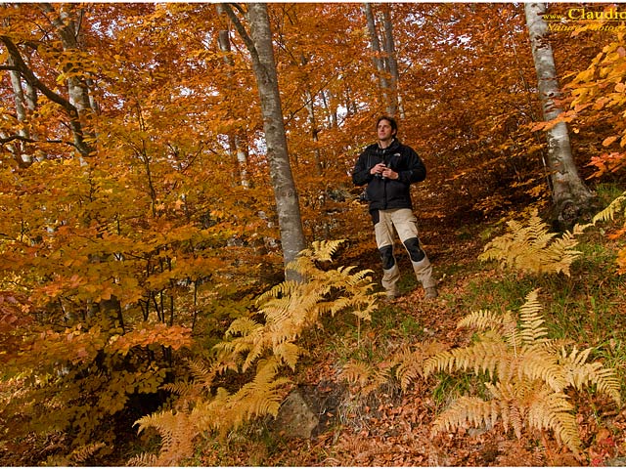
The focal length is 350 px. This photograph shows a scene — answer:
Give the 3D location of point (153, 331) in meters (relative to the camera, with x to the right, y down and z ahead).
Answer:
(-1.76, 1.07, 3.96)

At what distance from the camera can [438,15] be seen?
12359 mm

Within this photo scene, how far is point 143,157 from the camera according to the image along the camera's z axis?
5139 millimetres

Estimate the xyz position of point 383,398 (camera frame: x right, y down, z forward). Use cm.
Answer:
(69, 159, 343)

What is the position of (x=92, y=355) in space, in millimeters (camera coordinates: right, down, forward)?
(-2677, 1467, 4376)

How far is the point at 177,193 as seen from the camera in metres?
5.15

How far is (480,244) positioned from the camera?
22.2 feet

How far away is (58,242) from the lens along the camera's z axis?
13.2 feet

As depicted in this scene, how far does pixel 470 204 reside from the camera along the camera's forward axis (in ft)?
28.2

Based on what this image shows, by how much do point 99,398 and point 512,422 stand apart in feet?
17.2

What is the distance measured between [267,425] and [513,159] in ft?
23.9

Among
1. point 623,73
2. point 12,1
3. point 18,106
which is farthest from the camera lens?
point 18,106

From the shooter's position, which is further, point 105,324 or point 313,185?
point 313,185

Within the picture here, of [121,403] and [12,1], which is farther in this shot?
[12,1]

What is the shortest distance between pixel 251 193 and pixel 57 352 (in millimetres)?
3190

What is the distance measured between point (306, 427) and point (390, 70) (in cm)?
1211

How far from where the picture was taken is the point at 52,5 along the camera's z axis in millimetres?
6530

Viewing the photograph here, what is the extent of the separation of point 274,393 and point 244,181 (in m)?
4.77

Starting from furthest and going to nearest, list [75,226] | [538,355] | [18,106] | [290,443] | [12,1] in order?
[18,106] > [12,1] > [75,226] > [290,443] > [538,355]

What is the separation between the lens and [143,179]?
5.12m

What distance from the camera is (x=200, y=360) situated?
193 inches

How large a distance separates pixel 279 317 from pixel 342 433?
4.85 ft

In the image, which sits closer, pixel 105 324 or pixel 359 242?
pixel 105 324
